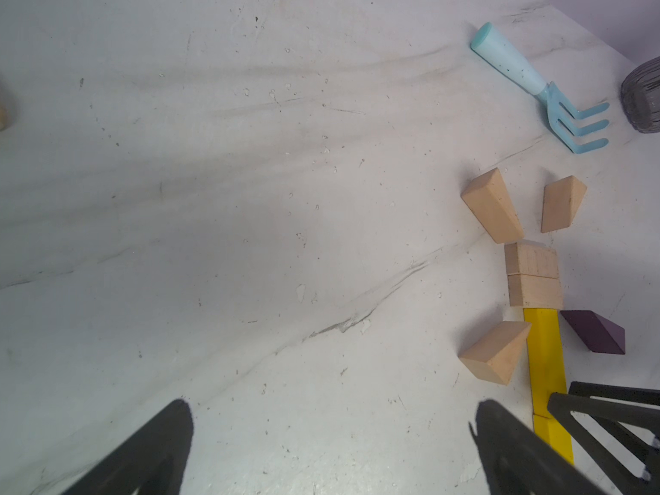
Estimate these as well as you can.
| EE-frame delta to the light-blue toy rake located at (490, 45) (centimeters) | right 16.8; up 13.5; forward 31.4 |
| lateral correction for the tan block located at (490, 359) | right |
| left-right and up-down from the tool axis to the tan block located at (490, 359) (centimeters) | right 12.1; down 8.4 |
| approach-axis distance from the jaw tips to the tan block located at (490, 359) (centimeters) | 10.5 |
